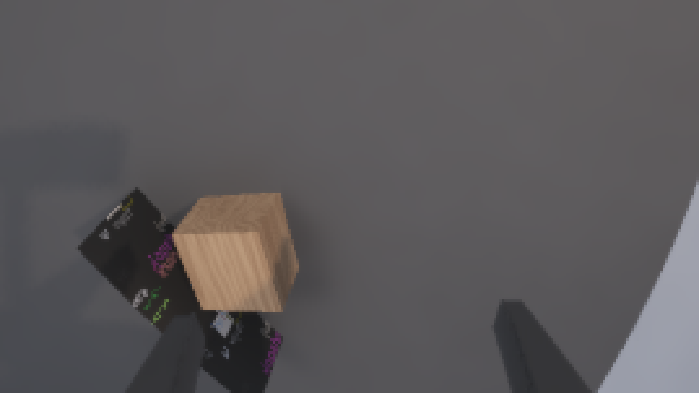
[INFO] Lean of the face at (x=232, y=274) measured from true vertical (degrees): 90
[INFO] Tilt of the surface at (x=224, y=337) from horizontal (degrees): 90
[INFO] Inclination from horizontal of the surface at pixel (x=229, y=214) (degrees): 90
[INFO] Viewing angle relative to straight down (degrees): 31
